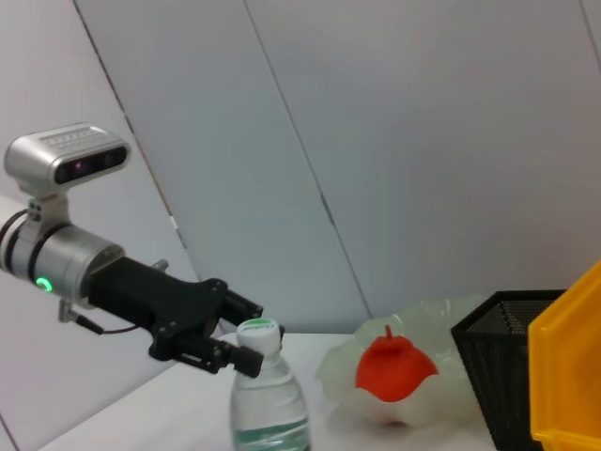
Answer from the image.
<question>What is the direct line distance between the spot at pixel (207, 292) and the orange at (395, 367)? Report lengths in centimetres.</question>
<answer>About 20.3 centimetres.</answer>
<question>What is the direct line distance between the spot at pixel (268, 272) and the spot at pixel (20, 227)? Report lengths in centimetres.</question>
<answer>About 52.4 centimetres.</answer>
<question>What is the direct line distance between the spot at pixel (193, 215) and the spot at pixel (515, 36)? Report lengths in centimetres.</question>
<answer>About 66.7 centimetres.</answer>
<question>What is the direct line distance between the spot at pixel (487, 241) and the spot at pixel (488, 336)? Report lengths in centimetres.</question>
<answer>About 26.3 centimetres.</answer>
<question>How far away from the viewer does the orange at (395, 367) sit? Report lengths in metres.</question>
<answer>0.558 metres or so.</answer>
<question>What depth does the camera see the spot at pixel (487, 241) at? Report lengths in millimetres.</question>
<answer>Approximately 665 millimetres.</answer>
